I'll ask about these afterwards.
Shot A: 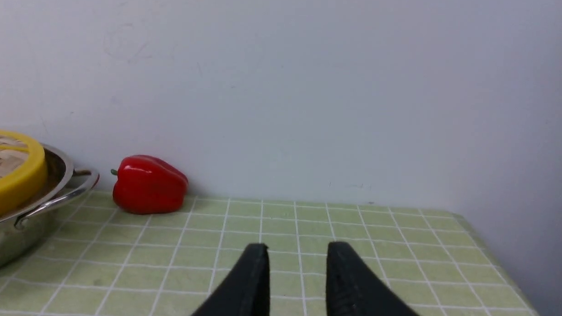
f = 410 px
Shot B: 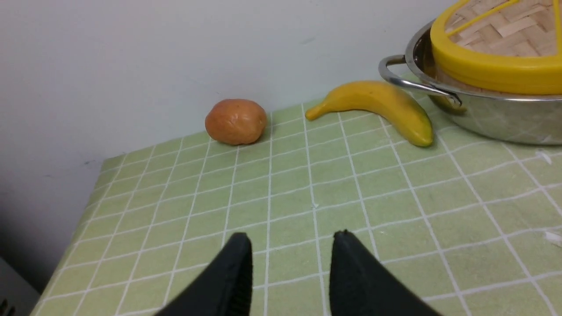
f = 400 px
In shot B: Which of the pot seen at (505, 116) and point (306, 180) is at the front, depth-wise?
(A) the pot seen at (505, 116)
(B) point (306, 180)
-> (A)
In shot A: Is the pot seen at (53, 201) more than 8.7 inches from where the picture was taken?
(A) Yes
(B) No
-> (A)
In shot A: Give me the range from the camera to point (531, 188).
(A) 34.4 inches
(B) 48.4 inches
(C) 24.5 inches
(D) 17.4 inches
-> (C)
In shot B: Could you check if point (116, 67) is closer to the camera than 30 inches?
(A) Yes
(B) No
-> (A)
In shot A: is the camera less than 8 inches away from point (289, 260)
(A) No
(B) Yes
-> (A)
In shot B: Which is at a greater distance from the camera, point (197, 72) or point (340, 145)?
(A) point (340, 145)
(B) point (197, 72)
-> (B)
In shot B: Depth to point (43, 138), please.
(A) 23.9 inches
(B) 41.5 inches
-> (A)
